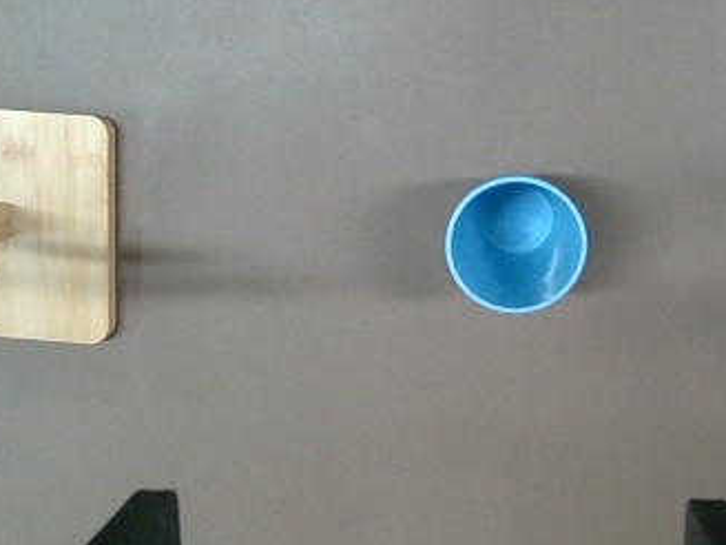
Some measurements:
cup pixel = (516, 242)
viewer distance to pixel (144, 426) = 0.66 m.
